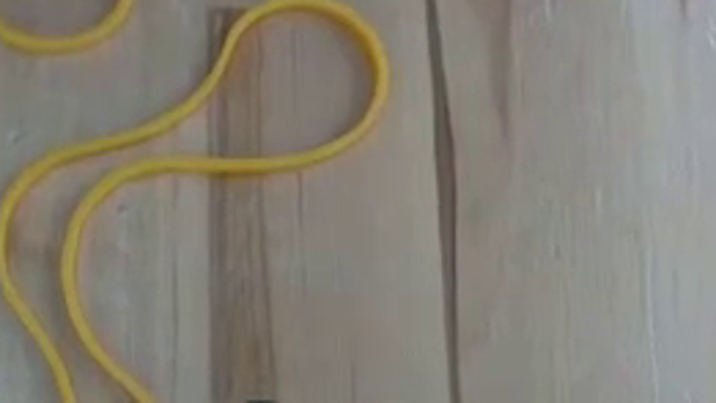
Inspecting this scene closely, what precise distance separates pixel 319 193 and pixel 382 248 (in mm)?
16

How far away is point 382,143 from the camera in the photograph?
0.174m

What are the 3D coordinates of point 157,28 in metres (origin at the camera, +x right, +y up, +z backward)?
(-0.038, 0.032, -0.170)

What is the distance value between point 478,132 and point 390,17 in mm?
29

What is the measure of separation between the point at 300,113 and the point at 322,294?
35 millimetres

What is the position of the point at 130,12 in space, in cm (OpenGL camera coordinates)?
(-4.3, 3.6, -17.0)

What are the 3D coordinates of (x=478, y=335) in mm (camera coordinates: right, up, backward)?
(22, -25, -167)

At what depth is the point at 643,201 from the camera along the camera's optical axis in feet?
0.600

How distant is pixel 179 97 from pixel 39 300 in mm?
46

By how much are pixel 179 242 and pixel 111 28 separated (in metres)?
0.043

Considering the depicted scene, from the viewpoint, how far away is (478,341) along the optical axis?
0.546 ft

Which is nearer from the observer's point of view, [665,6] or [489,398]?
[489,398]

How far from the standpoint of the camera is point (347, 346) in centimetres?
16.0

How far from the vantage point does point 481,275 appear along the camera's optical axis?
0.559ft

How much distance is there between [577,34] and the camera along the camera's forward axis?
0.191m

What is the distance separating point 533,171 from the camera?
179 millimetres

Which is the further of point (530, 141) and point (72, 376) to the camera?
point (530, 141)

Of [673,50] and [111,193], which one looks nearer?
[111,193]

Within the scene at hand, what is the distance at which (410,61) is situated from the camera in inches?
7.09

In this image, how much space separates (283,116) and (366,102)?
0.016 meters

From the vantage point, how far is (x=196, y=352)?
0.154 meters
